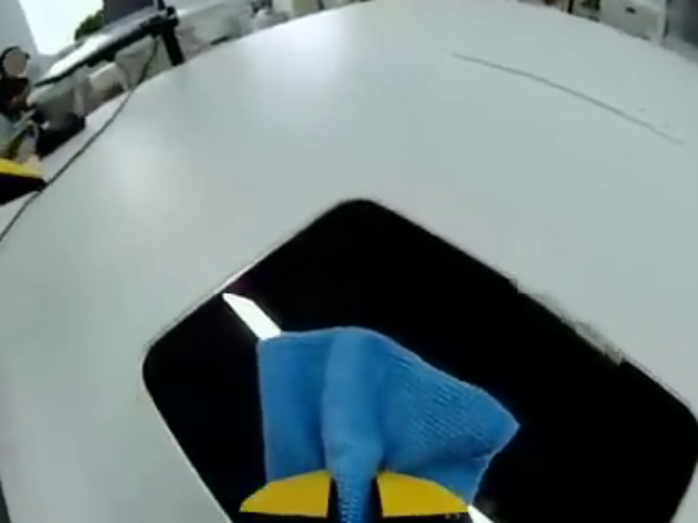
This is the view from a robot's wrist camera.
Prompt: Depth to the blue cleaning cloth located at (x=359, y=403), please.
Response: 113 mm

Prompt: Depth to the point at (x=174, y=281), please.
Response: 210 mm

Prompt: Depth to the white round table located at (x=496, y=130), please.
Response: 282 mm

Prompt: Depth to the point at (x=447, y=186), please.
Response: 237 mm

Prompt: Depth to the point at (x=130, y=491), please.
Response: 126 mm

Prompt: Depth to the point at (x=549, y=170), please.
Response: 240 mm

